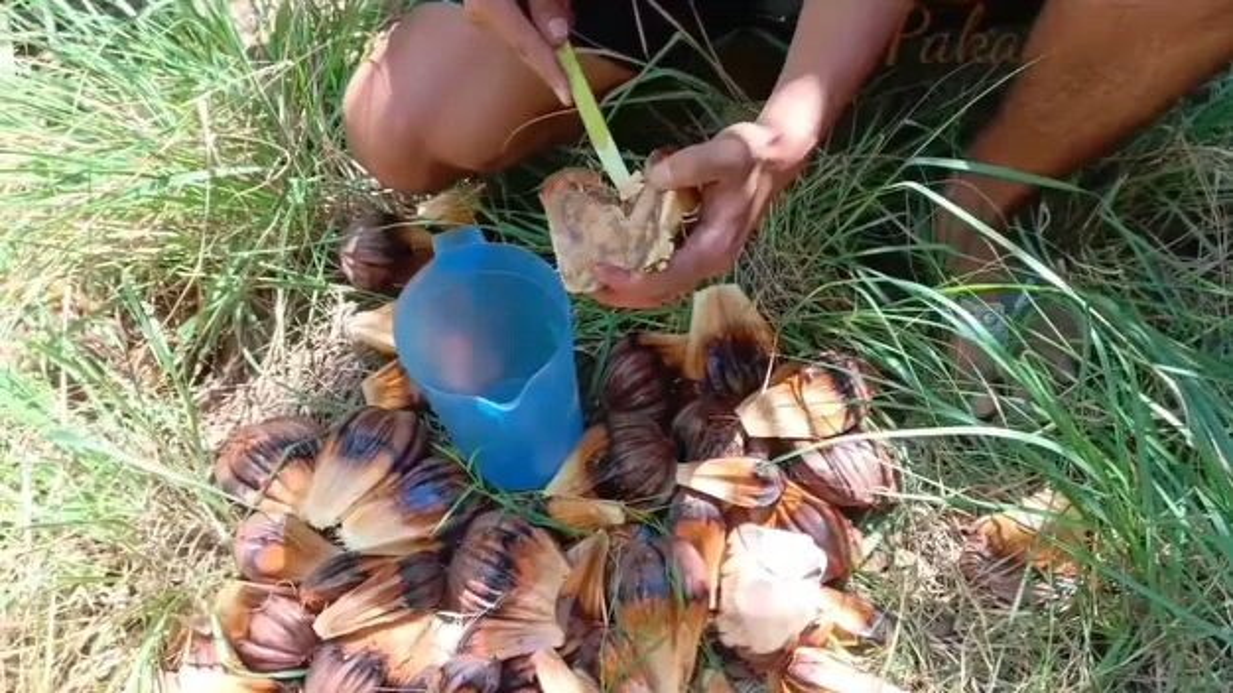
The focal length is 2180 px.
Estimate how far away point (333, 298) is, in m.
1.768
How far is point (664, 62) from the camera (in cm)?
170.4
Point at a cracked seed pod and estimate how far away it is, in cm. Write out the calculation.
Pixel: (609, 225)
Opposite edges: (548, 227), (690, 213)
Apparent span = √((690 − 548)² + (227 − 213)²) = 143 px
Real span ≈ 9.3 cm
Depth = focal length × real span ÷ apparent span = 2180 × 9.3 ÷ 143 = 141.8 cm
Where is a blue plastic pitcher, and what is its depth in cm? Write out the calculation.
Pixel: (493, 357)
Opposite edges: (450, 231), (540, 487)
Apparent span = √((540 − 450)² + (487 − 231)²) = 271 px
Real span ≈ 19.7 cm
Depth = focal length × real span ÷ apparent span = 2180 × 19.7 ÷ 271 = 158.5 cm
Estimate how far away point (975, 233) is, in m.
1.635
